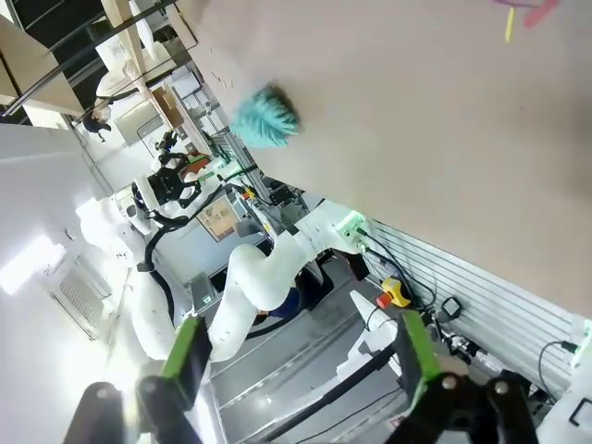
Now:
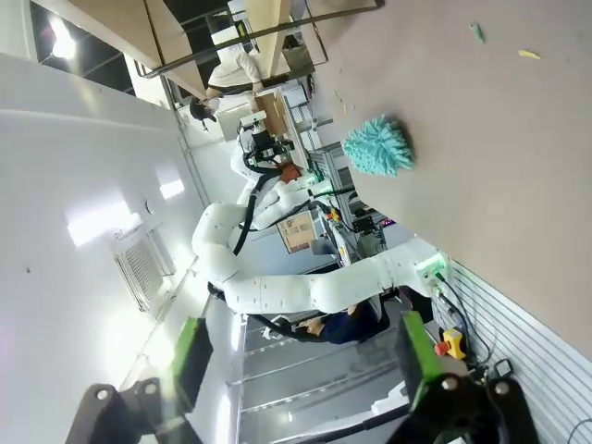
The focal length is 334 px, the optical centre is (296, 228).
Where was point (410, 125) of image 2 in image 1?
[286, 89]
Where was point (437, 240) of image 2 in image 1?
[345, 200]
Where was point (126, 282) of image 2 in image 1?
[68, 317]
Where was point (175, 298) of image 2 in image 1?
[119, 317]
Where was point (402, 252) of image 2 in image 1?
[318, 216]
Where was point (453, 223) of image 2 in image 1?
[354, 179]
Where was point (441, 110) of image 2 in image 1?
[311, 66]
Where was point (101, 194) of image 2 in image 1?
[20, 235]
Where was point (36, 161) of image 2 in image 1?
out of view
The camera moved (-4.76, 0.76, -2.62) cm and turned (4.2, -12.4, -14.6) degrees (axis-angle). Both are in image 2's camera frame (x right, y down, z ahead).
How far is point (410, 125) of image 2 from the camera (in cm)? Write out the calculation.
In image 1: (286, 89)
Lens distortion: too large to triangulate
Depth ≈ 50.6 cm
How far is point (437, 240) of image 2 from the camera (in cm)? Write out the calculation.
In image 1: (345, 200)
Lens distortion: too large to triangulate
Depth ≈ 57.3 cm
